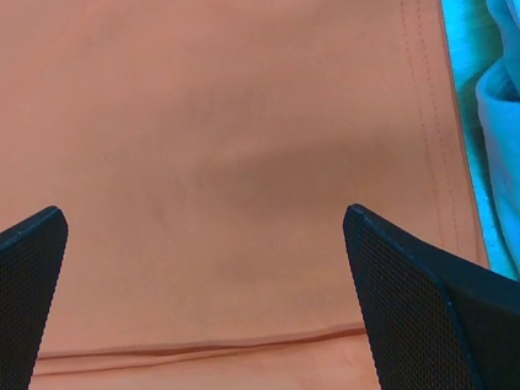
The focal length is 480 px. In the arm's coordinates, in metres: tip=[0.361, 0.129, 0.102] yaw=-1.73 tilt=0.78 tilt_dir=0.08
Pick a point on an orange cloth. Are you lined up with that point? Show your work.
Orange cloth: at (186, 52)
Where the gripper would land, going straight down: (248, 173)
Error right in the picture ~ -0.030 m
Error up in the picture ~ 0.058 m
Picture right, in the arm's axes = (cos(yaw), sin(yaw)) = (cos(-1.73), sin(-1.73)) = (-0.159, -0.987)
Picture up, in the arm's axes = (-sin(yaw), cos(yaw)) = (0.987, -0.159)
Move = error right * picture right + error up * picture up = -0.030 * (-0.159, -0.987) + 0.058 * (0.987, -0.159) = (0.062, 0.020) m
Goal = tip + move = (0.361, 0.129) + (0.062, 0.020) = (0.423, 0.149) m
Length of the move = sqrt(0.062**2 + 0.020**2) = 0.065 m
Lined up (within 0.02 m)? 0.065 >= 0.02, so no
